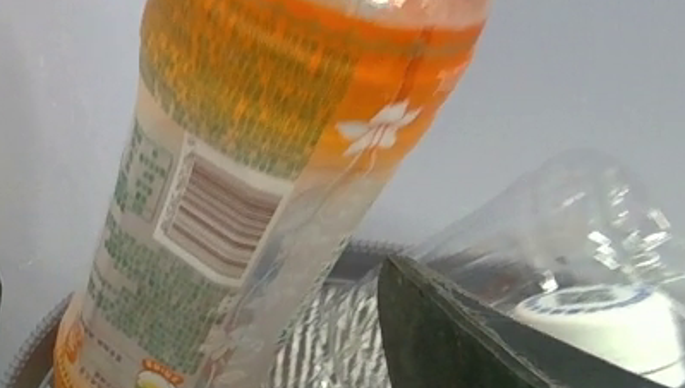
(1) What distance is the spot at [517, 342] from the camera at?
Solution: 100 mm
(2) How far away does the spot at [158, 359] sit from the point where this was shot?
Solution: 189 mm
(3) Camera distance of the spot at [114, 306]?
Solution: 185 mm
